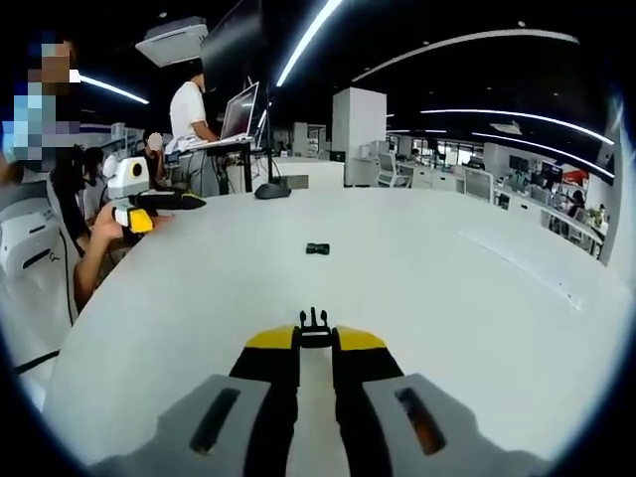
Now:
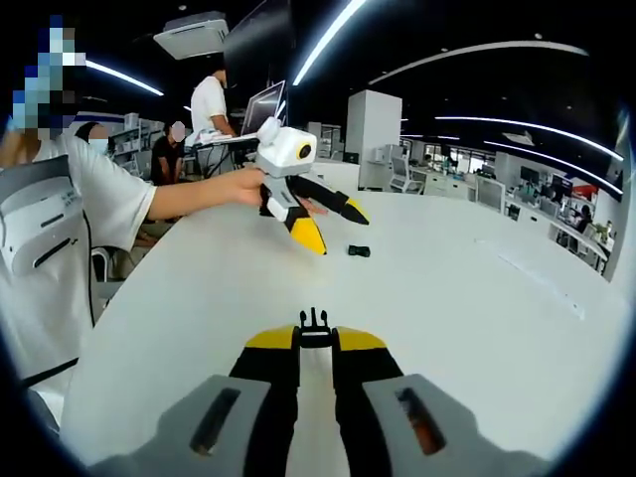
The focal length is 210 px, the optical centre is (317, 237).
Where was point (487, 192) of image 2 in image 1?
[475, 182]
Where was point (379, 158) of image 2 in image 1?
[365, 155]
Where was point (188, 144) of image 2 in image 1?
[167, 152]
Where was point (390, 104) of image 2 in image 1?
[374, 101]
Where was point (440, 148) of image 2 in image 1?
[427, 142]
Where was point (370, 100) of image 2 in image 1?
[354, 98]
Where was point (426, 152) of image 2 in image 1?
[414, 147]
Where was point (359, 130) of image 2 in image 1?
[344, 128]
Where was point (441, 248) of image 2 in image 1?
[414, 242]
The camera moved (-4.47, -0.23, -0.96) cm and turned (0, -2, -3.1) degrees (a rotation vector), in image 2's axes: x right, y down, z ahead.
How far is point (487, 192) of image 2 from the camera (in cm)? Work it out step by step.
Same point in image 1: (475, 182)
Lens distortion: too large to triangulate
Depth by eye ≈ 170.4 cm
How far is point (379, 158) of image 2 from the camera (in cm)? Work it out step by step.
Same point in image 1: (365, 155)
Lens distortion: too large to triangulate
Depth by eye ≈ 429.1 cm
